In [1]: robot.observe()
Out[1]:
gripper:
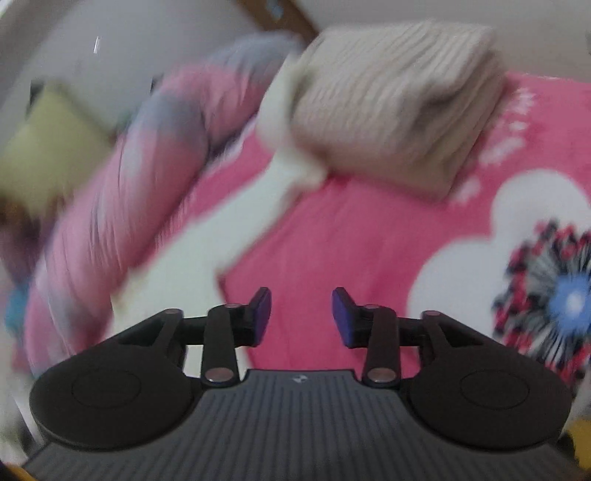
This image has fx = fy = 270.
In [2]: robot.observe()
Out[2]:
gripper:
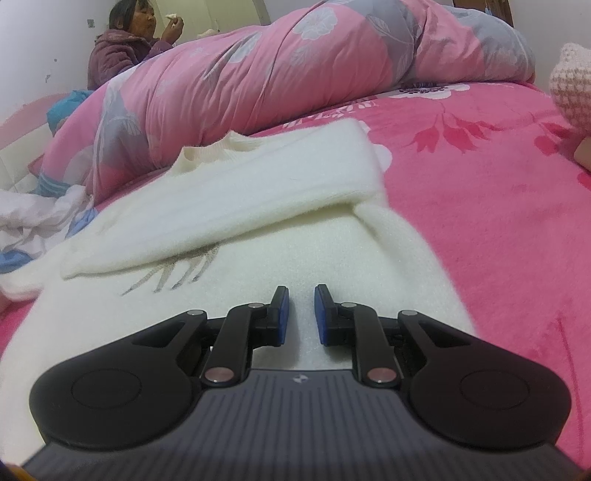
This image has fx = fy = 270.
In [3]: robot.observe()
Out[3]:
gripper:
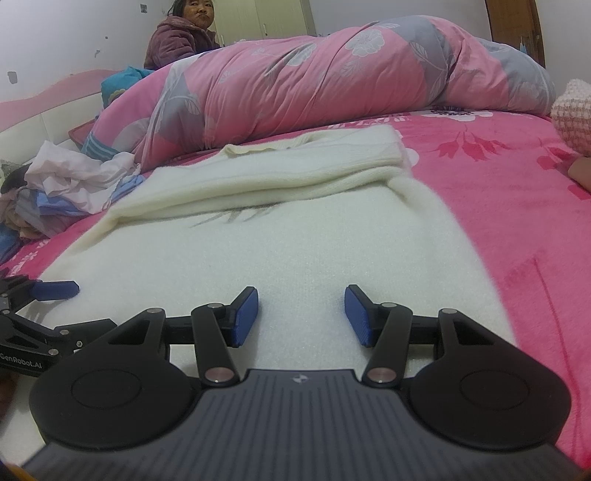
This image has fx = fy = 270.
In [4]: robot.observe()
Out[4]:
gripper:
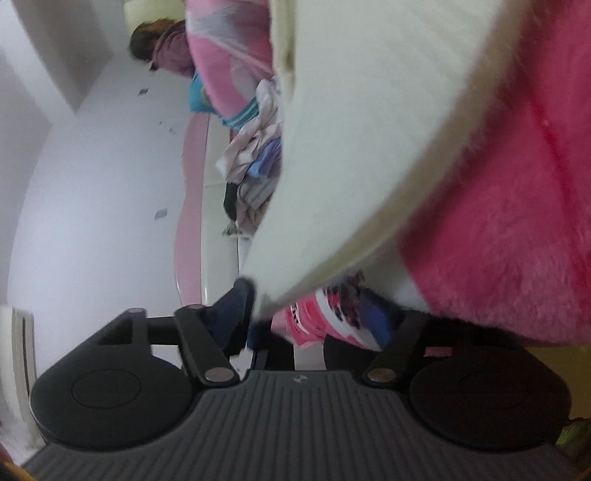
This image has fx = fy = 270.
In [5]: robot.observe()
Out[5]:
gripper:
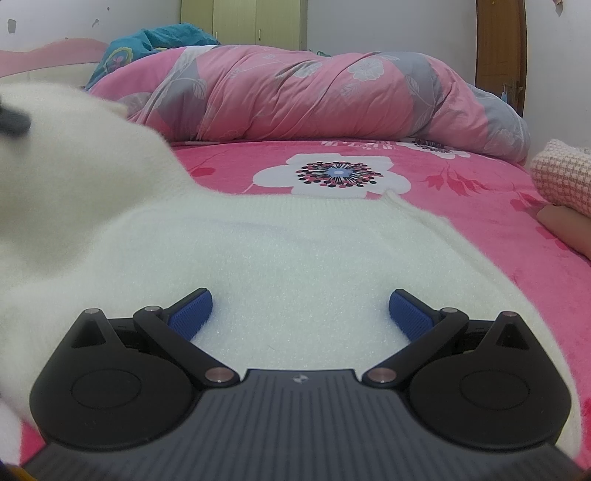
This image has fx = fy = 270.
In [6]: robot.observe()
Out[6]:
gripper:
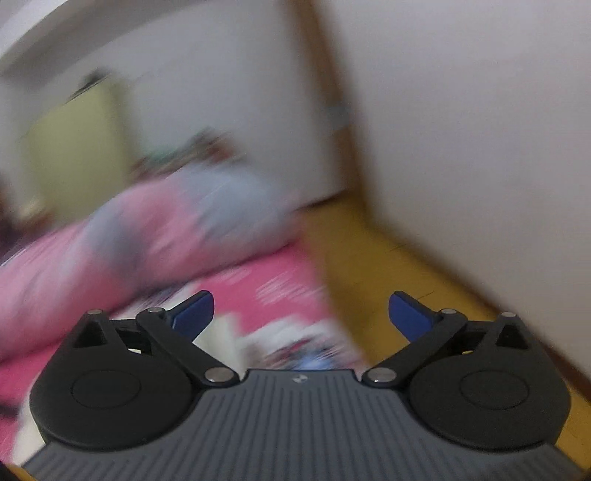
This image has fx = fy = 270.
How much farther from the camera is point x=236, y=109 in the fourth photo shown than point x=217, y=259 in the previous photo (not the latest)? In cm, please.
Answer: 62.3 cm
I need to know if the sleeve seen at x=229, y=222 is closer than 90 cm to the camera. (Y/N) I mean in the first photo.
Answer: Y
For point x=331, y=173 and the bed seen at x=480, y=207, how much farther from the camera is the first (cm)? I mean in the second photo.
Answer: 5.0 cm
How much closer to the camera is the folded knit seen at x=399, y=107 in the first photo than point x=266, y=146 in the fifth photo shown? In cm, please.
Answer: 40.3 cm
